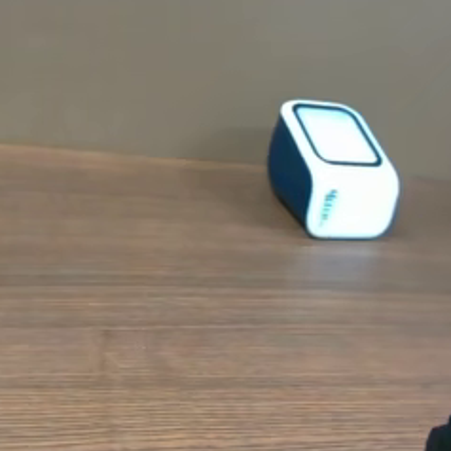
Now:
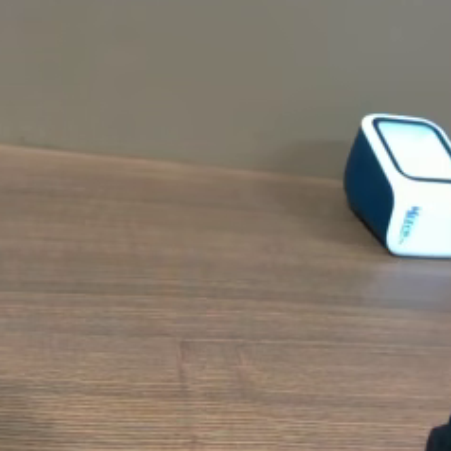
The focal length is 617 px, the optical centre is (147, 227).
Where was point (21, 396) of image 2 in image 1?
out of view
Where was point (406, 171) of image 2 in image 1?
[324, 155]
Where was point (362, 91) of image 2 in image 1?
[283, 78]
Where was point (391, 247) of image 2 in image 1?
[311, 230]
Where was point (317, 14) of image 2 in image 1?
[235, 1]
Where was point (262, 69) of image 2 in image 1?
[183, 56]
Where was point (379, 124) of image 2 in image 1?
[299, 109]
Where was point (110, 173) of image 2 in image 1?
[34, 164]
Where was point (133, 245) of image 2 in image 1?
[55, 236]
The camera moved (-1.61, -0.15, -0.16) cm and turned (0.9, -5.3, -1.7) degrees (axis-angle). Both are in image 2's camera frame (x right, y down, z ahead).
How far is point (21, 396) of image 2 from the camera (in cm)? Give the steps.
Same point in image 1: out of view, so can't triangulate
Depth ≈ 32.8 cm
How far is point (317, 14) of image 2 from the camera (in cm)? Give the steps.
Same point in image 1: (235, 1)
Lens distortion: small
Without the rotation = (235, 1) rotated by (-0.9, 5.3, 1.7) degrees = (300, 12)
Parallax in x = 300 − 317 = -17 px
Pixels from centre = 300 − 147 = 153 px
Depth = (focal length × move right − pixels from centre × move ahead) / parallax = (617 × (-1.61) − 153 × (-0.16)) / (-17) = (-993.37 − (-24.48)) / (-17) = -968.89 / (-17) = 57.0 cm
